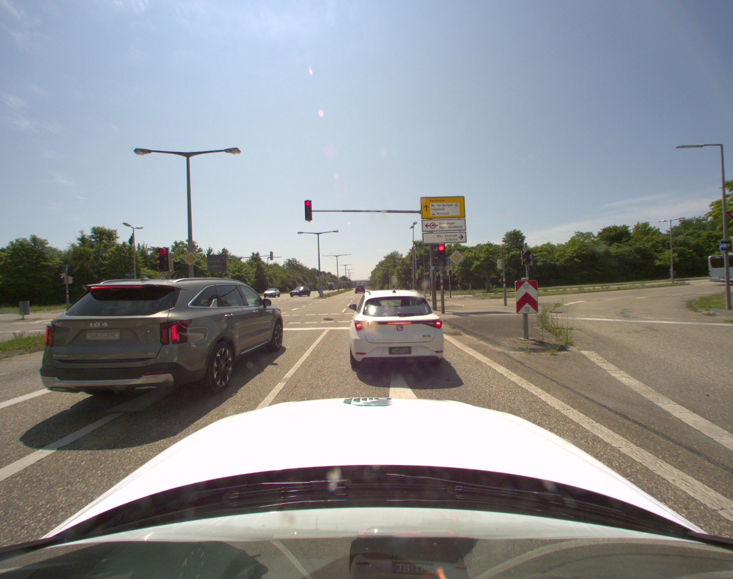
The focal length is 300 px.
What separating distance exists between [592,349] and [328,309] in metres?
15.0

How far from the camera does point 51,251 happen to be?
43888 mm

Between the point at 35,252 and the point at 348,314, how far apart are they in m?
53.1

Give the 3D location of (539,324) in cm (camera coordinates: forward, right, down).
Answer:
(963, 557, 111)

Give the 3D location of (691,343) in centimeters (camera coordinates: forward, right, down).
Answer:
(681, 735, 121)

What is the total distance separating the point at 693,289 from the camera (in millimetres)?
26200

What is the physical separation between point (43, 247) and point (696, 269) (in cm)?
11054

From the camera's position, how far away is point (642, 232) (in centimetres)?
6614

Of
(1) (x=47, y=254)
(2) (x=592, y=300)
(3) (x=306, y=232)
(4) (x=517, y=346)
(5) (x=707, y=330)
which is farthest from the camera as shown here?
(1) (x=47, y=254)

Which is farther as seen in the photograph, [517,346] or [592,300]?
[592,300]

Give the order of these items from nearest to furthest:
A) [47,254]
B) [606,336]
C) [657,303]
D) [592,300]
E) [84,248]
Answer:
[606,336]
[657,303]
[592,300]
[47,254]
[84,248]

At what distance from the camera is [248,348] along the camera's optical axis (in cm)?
540

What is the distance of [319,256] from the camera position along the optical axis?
133ft

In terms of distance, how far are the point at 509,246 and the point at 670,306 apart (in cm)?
4154

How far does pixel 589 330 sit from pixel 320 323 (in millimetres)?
9153

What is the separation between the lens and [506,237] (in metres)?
56.6

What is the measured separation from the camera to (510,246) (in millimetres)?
55934

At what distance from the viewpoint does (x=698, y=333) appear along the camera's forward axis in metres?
8.00

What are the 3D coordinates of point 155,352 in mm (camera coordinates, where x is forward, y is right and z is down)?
(3502, -2527, 741)

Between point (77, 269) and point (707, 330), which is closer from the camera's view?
point (707, 330)

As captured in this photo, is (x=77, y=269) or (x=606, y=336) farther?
(x=77, y=269)

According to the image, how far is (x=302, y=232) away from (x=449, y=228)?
27420mm

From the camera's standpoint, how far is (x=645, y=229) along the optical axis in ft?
217
